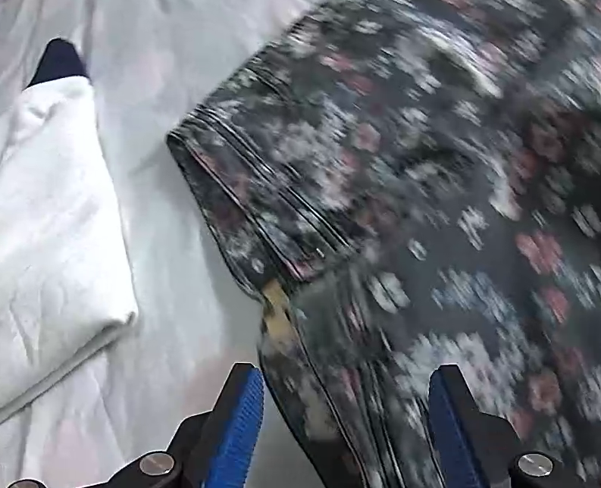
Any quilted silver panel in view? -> no
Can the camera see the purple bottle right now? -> no
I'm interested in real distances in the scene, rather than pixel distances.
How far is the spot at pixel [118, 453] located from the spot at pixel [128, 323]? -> 9.4 cm
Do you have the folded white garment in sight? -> yes
